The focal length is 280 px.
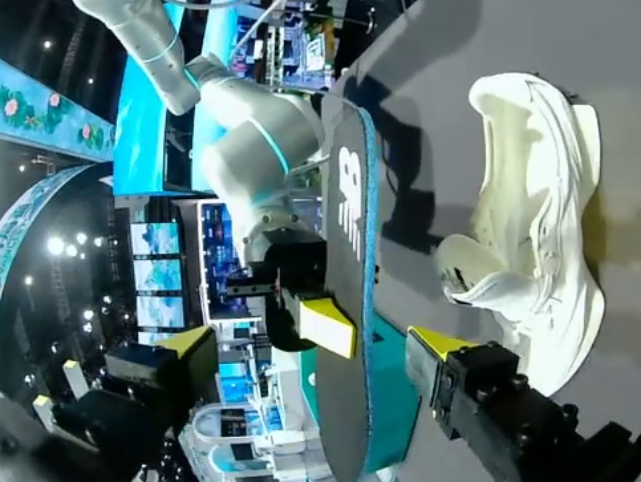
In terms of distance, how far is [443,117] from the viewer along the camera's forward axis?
1.150 feet

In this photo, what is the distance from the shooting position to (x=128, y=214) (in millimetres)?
5262

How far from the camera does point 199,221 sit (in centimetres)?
565.3

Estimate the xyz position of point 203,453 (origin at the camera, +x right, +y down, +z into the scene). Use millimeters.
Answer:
(-2299, 4214, 4006)

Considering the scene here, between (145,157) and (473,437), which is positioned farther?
(145,157)

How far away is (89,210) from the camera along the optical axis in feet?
13.859

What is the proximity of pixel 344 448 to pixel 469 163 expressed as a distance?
34.0 centimetres

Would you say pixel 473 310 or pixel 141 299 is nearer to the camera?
pixel 473 310

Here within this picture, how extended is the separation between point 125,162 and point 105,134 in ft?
12.420

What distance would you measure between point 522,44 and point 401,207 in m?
0.346

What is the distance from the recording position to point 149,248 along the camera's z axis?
5.517 meters

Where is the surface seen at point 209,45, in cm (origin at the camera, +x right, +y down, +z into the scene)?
(-95.9, -164.7, 183.0)

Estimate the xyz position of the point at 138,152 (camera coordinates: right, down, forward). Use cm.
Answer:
(-145.8, -69.5, 182.6)

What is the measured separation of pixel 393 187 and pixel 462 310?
0.860 feet

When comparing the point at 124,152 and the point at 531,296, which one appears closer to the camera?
the point at 531,296

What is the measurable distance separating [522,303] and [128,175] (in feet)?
8.035

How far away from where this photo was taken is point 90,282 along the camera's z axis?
4.350 metres

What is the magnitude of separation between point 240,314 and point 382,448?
622.4cm

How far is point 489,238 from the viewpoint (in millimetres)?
193

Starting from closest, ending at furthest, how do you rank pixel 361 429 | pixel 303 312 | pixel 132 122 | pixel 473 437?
pixel 473 437 < pixel 361 429 < pixel 303 312 < pixel 132 122

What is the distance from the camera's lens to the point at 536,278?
13.9 centimetres

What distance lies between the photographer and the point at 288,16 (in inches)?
77.59

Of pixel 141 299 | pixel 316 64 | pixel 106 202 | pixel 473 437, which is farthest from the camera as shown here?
pixel 141 299
